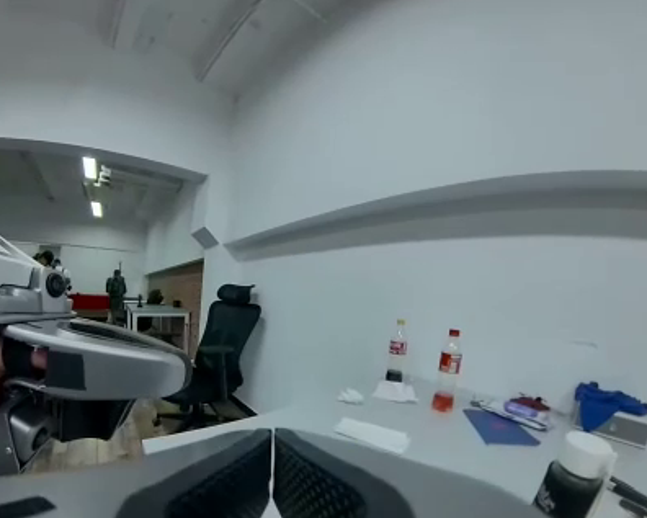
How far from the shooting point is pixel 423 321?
3.345 feet

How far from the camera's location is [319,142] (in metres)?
1.429

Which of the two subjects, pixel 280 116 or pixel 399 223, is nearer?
pixel 399 223

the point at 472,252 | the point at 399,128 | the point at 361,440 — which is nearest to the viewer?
the point at 361,440

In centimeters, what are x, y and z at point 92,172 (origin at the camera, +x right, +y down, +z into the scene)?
(-349.1, -158.7, 287.6)

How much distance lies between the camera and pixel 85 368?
0.238ft

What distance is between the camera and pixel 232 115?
2.397 m

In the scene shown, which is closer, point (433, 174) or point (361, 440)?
point (361, 440)

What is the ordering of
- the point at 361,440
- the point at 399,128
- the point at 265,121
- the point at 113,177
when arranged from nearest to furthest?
the point at 361,440, the point at 399,128, the point at 265,121, the point at 113,177

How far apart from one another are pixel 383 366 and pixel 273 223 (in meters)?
1.085

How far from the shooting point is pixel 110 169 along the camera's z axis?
2864 mm

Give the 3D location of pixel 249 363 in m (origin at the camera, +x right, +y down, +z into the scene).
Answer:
(-0.592, 0.850, 1.835)

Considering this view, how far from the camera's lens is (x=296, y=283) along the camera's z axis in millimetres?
1609

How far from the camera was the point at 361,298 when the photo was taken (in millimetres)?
1257

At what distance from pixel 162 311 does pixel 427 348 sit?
316.3cm

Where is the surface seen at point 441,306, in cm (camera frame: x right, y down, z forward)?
(48.3, 17.5, 98.2)

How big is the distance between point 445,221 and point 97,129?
2.475 m

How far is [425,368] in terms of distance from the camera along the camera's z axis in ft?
3.150

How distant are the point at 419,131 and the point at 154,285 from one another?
5.802 meters

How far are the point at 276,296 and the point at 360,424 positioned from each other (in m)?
1.302

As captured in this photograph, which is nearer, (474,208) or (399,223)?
(474,208)

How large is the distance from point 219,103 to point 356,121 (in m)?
1.824

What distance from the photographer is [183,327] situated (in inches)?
118.23
